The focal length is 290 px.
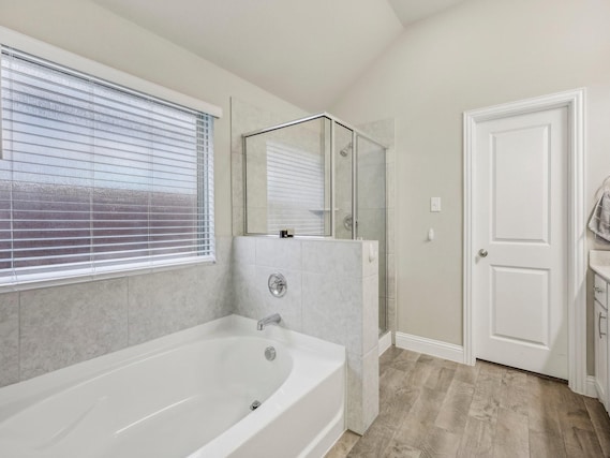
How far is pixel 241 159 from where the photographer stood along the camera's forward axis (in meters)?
2.24

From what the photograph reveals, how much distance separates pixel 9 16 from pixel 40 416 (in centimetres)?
169

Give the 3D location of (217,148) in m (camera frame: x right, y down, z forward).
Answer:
(-0.62, -0.57, 2.10)

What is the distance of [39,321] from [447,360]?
8.78 ft

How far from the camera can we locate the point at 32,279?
4.50 feet

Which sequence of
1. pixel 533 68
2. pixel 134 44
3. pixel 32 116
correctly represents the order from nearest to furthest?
pixel 32 116 < pixel 134 44 < pixel 533 68

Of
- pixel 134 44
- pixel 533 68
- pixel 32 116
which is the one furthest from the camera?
pixel 533 68

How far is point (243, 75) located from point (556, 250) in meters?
2.62

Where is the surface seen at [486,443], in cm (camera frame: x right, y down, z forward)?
(96, 113, 149)

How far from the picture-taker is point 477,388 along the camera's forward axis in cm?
196

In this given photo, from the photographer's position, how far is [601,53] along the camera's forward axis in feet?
5.86

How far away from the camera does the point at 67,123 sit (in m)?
1.47

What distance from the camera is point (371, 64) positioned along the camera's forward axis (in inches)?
108

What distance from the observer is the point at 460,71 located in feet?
7.55

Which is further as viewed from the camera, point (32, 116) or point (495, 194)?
point (495, 194)

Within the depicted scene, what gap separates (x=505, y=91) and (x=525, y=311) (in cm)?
166

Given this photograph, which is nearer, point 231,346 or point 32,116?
point 32,116

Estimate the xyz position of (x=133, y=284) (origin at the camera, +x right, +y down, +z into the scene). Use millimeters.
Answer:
(-959, 314, 1682)

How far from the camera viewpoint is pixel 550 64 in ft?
6.39

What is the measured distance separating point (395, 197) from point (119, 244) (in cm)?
211

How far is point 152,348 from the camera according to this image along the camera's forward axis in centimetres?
176

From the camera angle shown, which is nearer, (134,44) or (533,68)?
(134,44)

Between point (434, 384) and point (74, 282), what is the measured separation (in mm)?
2290
